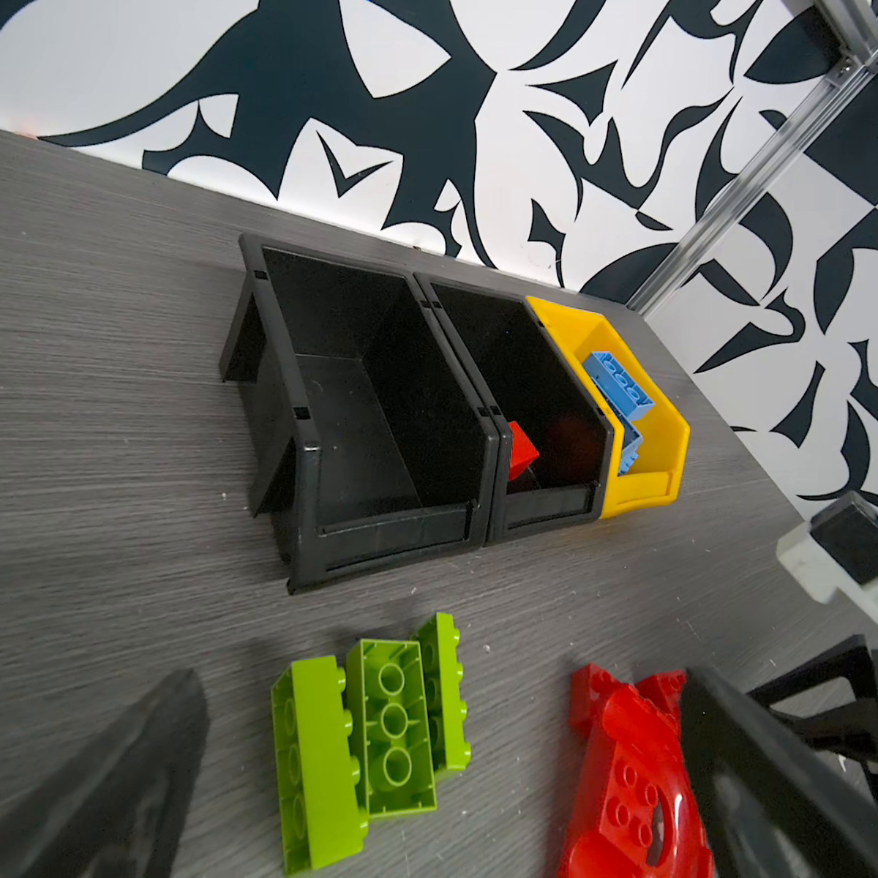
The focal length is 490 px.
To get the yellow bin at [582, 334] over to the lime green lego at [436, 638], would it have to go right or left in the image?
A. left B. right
A.
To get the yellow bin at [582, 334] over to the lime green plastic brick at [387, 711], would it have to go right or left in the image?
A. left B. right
A.
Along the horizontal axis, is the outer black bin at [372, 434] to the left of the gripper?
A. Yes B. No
A.
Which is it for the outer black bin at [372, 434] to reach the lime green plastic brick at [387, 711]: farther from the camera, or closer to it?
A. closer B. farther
A.
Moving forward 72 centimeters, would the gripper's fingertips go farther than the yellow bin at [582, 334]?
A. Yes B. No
A.
